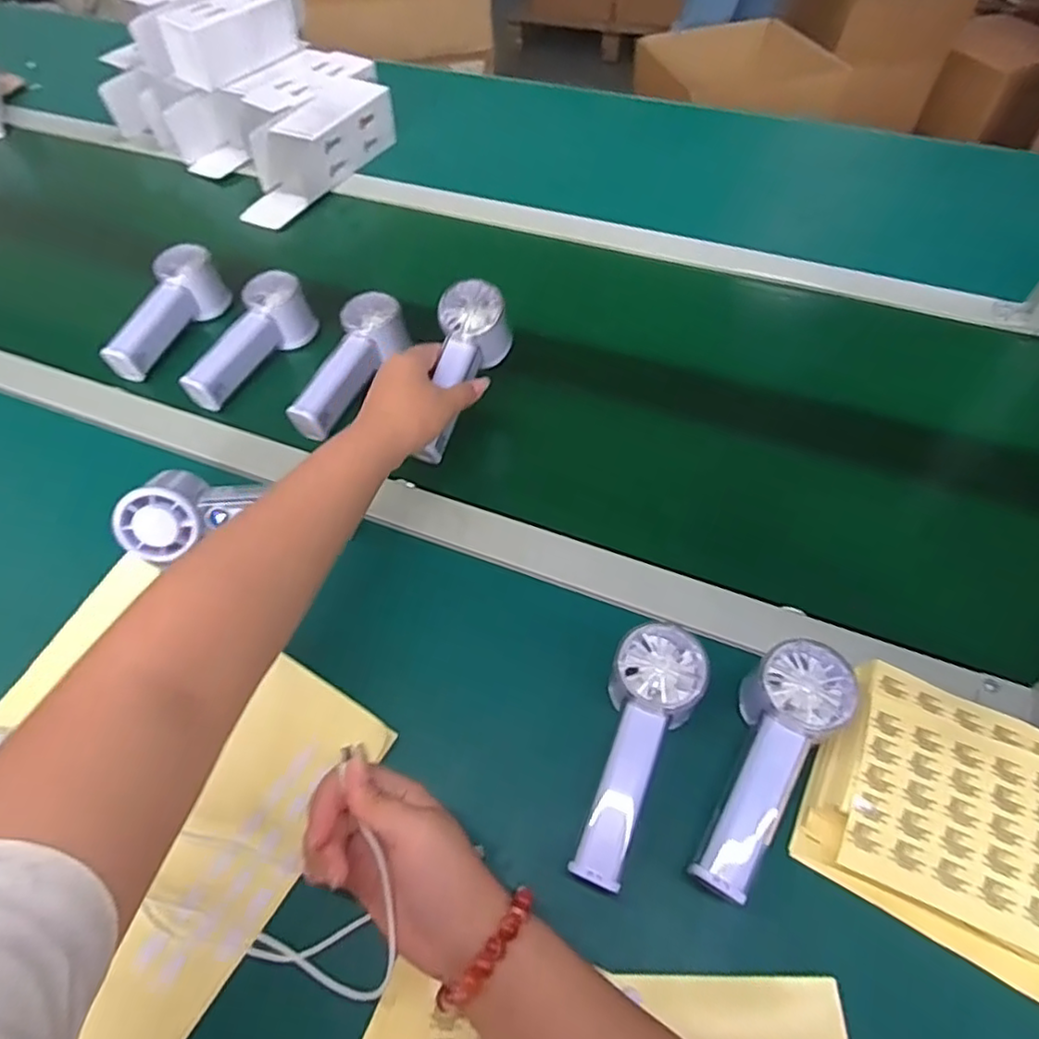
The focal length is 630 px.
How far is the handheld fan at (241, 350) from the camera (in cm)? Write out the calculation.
Edges: (180, 386), (304, 292)
Actual span ≈ 15.3 cm
Span in the image = √((304 - 180)² + (386 - 292)²) = 156 px
Depth = focal length × actual span / span in the image = 630 × 15.3 / 156 = 61.8 cm
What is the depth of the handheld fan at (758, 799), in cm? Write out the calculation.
Edges: (825, 644), (692, 877)
Actual span ≈ 16.0 cm
Span in the image = √((825 - 692)² + (877 - 644)²) = 268 px
Depth = focal length × actual span / span in the image = 630 × 16.0 / 268 = 37.6 cm
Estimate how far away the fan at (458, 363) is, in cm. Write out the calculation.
Edges: (466, 279), (439, 463)
Actual span ≈ 16.0 cm
Span in the image = √((466 - 439)² + (463 - 279)²) = 186 px
Depth = focal length × actual span / span in the image = 630 × 16.0 / 186 = 54.2 cm
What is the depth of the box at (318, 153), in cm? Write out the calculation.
Edges: (240, 217), (392, 103)
Actual span ≈ 25.2 cm
Span in the image = √((392 - 240)² + (217 - 103)²) = 190 px
Depth = focal length × actual span / span in the image = 630 × 25.2 / 190 = 83.6 cm
